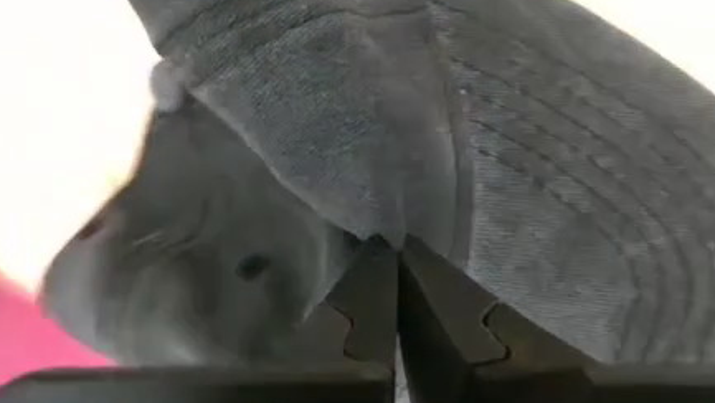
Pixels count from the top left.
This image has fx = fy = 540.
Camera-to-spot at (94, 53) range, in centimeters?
18.6 centimetres

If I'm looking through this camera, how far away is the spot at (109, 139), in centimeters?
19.8 centimetres

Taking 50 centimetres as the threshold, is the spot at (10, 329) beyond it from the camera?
nope

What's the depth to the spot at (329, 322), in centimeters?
7.0 centimetres

